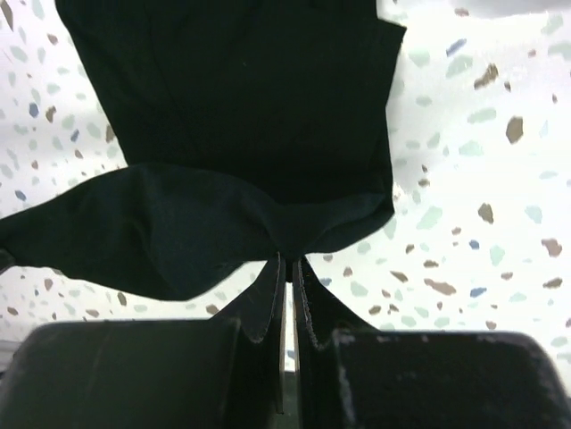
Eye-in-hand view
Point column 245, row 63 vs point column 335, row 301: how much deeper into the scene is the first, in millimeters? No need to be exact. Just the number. 208
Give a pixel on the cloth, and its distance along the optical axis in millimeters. column 242, row 134, 327 mm
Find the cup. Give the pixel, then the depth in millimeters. Cup not visible
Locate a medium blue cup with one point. Not in the image
